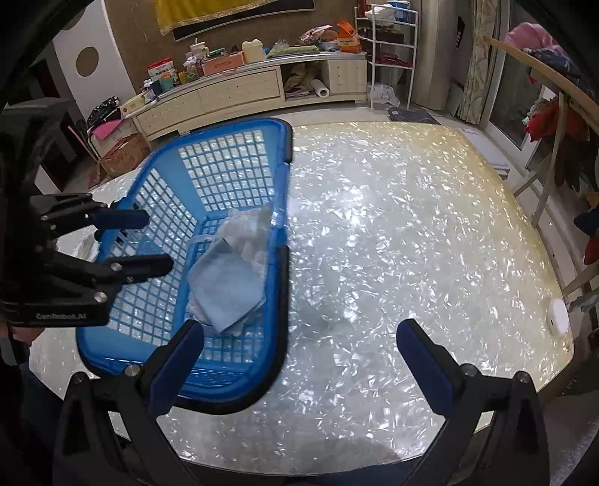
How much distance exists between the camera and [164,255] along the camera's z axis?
0.136 metres

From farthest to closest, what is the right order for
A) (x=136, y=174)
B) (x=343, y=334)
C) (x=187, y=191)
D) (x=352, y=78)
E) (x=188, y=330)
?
1. (x=352, y=78)
2. (x=136, y=174)
3. (x=187, y=191)
4. (x=343, y=334)
5. (x=188, y=330)

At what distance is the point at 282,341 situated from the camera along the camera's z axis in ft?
0.339

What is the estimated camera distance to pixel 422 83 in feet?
3.807

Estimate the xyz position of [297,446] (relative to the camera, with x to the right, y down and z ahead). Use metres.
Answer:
(-0.003, 0.191, 0.169)

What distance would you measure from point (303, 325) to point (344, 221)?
0.487ft

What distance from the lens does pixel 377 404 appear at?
0.602 ft

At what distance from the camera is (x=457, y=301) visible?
0.226 m

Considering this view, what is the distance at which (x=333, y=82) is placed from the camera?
1.239 m

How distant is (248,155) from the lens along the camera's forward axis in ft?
0.836

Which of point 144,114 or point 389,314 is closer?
point 389,314

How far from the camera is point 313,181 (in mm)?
351

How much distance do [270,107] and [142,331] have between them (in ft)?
5.309

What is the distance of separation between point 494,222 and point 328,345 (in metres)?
0.331

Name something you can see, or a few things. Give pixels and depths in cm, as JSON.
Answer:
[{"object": "white fluffy cloth", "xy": [247, 232], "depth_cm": 27.6}, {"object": "table", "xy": [412, 224], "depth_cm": 28.9}, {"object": "blue lattice basket", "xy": [225, 131], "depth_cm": 22.7}, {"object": "folded light blue cloth", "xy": [228, 288], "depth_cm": 24.1}]

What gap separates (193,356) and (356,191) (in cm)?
31.0

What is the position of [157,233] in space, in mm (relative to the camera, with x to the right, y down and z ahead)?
(-171, -25, 234)

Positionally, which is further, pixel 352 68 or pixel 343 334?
pixel 352 68
